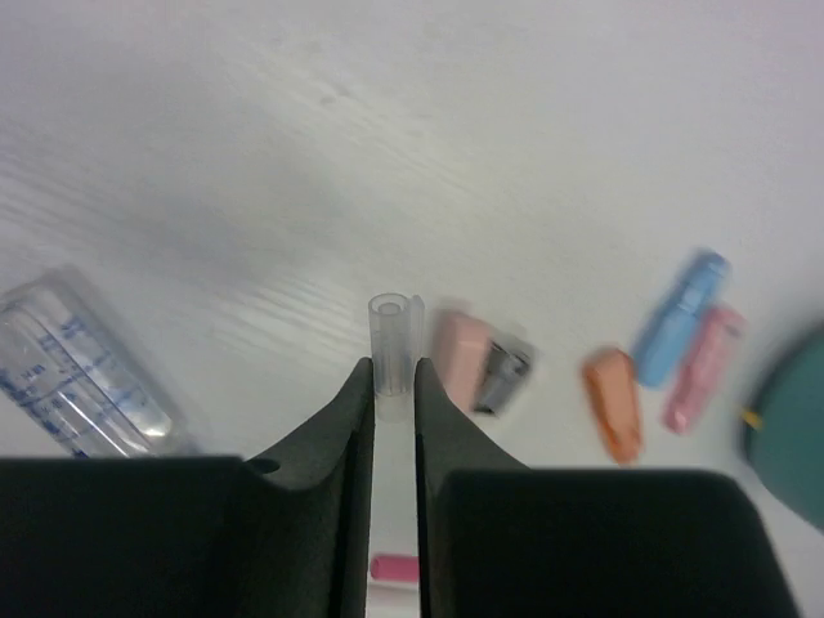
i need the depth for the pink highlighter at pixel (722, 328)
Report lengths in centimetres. Roughly 29.8 cm
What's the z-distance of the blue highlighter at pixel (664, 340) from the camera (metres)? Roughly 0.284 m
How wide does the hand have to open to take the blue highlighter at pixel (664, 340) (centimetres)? Roughly 2.3 cm
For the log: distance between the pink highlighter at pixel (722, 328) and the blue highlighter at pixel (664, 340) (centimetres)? Roughly 4.4 cm
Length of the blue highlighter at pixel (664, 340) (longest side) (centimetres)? Roughly 8.5 cm
